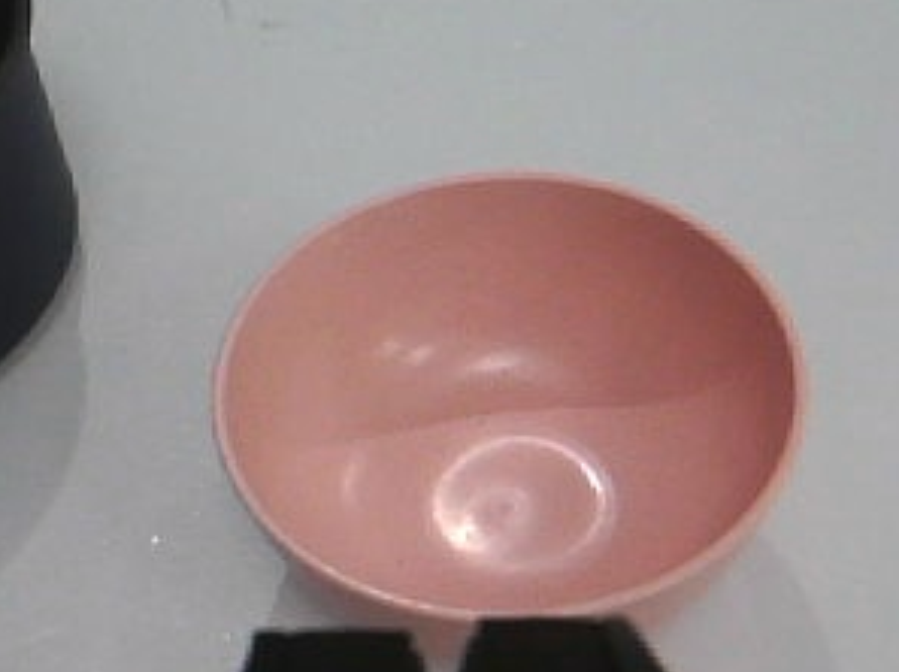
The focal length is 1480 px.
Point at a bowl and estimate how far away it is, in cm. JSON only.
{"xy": [516, 395], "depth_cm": 40.4}
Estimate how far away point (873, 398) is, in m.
0.406
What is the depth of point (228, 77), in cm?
53.0
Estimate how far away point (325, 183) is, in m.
0.487
